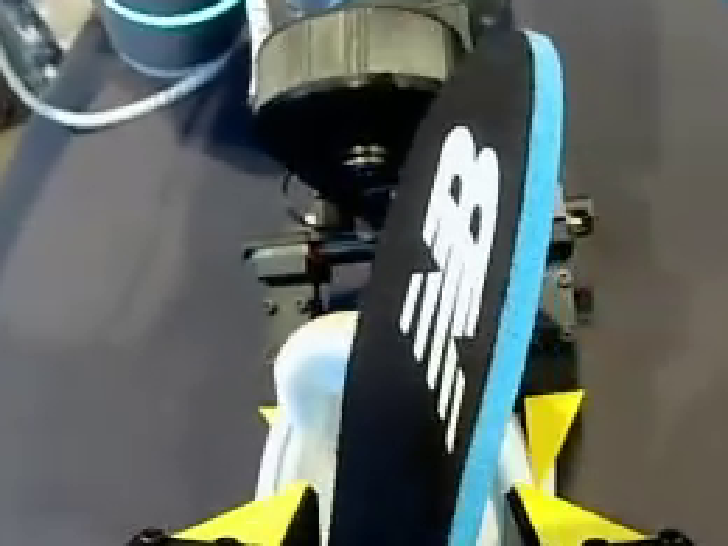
| camera-to-surface at (205, 236) distance | 352 mm. |
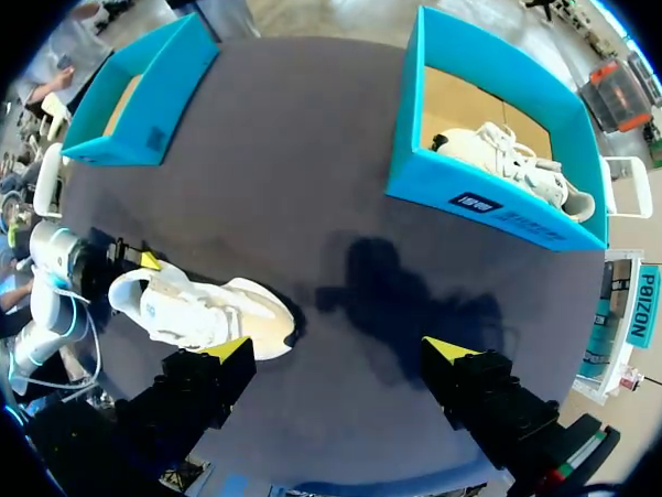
| camera-to-surface at (507, 331) distance | 295 mm. |
